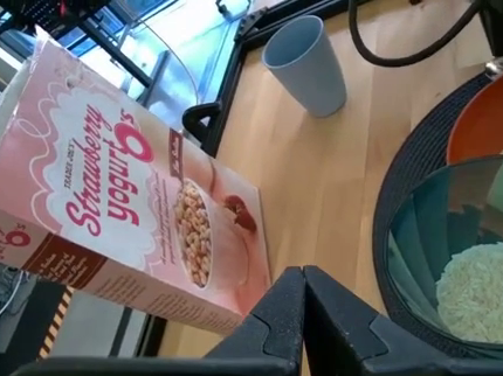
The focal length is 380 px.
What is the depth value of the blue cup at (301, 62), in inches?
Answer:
About 16.1 in from the camera.
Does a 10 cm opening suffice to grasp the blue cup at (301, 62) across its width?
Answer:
Yes
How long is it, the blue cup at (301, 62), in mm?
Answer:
around 117 mm
